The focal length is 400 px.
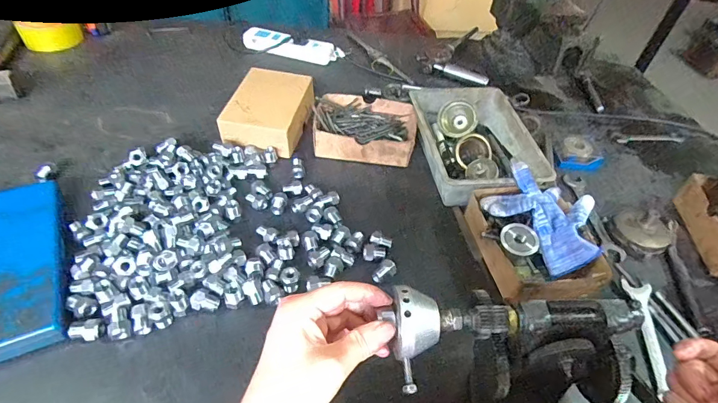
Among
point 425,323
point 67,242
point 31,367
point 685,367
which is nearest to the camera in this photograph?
point 425,323

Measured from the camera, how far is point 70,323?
425mm

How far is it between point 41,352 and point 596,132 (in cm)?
93.9

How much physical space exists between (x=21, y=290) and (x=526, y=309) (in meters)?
0.52

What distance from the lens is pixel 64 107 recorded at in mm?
719

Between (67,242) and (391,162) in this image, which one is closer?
(67,242)

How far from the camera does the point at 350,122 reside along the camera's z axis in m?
0.70

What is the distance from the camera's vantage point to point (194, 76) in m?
0.82

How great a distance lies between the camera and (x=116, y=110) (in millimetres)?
722

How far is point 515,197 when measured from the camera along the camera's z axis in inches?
21.54

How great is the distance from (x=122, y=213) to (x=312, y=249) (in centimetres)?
24.4

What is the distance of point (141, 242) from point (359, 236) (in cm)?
27.5

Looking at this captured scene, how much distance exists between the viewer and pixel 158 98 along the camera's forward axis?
0.76 m

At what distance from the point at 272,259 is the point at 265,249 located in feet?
0.06

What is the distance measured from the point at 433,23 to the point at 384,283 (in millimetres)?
1847

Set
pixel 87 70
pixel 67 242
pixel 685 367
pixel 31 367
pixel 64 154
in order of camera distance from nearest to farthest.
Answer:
1. pixel 685 367
2. pixel 31 367
3. pixel 67 242
4. pixel 64 154
5. pixel 87 70

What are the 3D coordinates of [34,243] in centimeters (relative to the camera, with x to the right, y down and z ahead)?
(-39.9, 5.2, 49.2)

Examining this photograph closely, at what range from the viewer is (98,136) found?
66.9 centimetres

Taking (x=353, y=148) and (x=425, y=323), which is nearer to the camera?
(x=425, y=323)

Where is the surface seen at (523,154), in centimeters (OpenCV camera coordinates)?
(26.6, -7.5, 64.6)

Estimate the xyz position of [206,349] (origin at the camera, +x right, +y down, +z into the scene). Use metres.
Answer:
(-0.166, 0.161, 0.436)

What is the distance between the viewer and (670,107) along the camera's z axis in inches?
35.77

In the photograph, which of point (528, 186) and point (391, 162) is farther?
point (391, 162)
